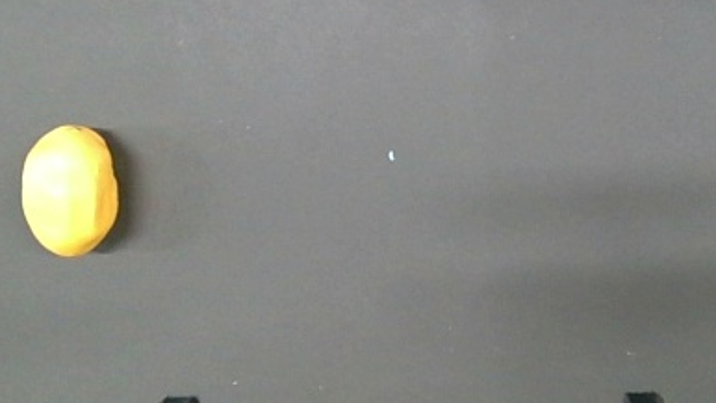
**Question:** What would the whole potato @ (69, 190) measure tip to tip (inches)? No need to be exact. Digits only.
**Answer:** 4

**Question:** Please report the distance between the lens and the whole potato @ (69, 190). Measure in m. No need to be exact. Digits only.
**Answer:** 0.49

